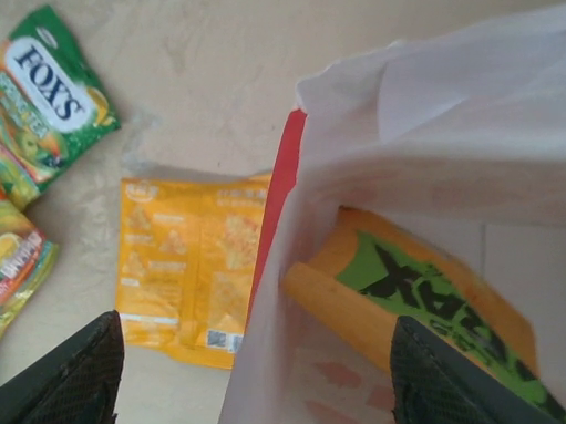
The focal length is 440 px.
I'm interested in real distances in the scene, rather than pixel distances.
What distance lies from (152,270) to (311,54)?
0.710ft

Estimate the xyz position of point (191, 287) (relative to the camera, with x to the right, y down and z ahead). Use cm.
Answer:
(-7.1, 5.8, 33.5)

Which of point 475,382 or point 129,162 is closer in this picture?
point 475,382

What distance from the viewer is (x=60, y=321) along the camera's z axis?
0.358 m

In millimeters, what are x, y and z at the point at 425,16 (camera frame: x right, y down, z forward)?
(116, -159, 352)

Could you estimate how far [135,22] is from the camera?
1.213ft

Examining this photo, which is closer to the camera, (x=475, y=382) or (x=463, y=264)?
(x=475, y=382)

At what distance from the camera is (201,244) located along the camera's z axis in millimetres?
337

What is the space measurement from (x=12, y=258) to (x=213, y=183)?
168mm

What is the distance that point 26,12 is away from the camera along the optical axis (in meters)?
0.379

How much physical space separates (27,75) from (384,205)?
0.311 meters

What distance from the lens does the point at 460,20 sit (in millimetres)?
350

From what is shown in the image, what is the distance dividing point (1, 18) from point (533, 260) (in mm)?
500

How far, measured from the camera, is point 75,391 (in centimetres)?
7.1

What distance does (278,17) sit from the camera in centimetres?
36.1

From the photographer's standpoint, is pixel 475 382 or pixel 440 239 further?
pixel 440 239

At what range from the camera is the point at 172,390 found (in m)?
0.348

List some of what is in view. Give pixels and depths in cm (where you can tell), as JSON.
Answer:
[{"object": "orange packet", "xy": [423, 303], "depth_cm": 20.7}, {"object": "paper bag", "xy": [435, 114]}]
